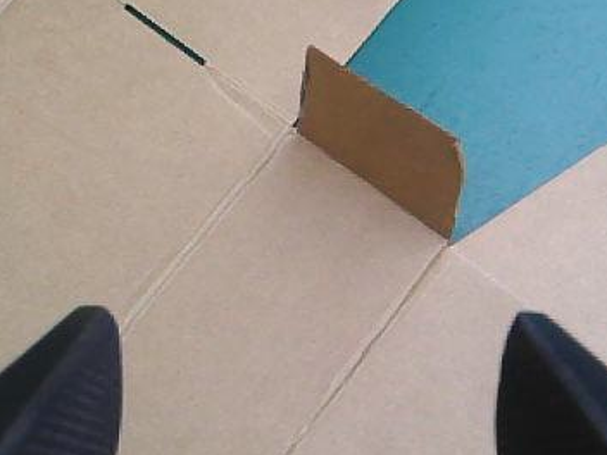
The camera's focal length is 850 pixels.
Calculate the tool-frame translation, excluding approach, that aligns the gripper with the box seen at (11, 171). Move 15.3 cm to the left and 9.7 cm down.
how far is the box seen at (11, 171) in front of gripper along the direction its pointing 30.8 cm along the approach axis.
